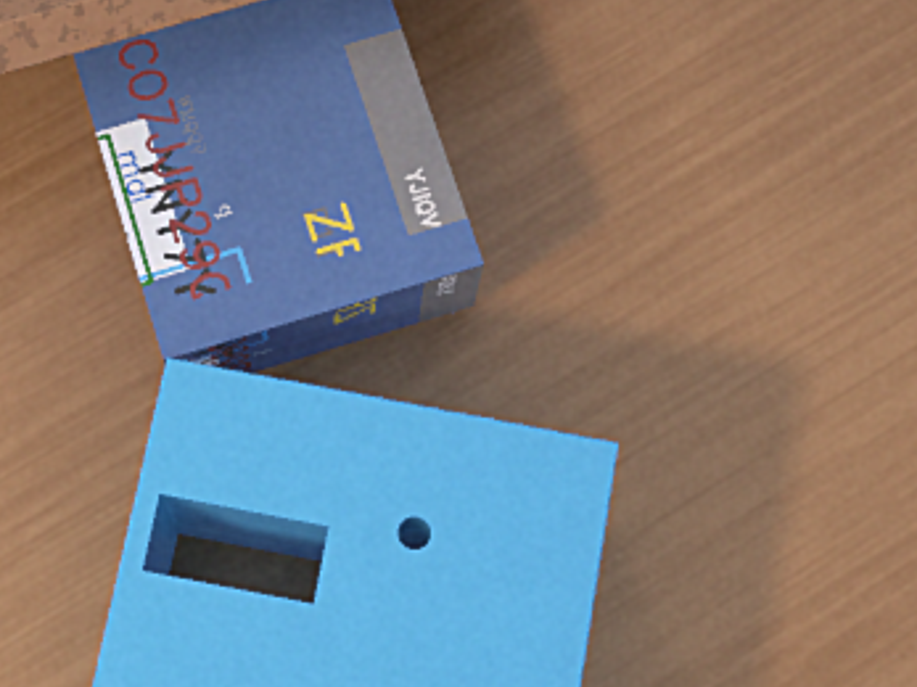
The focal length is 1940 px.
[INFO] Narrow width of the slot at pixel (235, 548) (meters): 0.018
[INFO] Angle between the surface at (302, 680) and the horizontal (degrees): 0
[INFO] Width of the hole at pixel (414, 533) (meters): 0.008
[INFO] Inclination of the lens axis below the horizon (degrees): 74
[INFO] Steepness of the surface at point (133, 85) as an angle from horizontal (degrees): 0
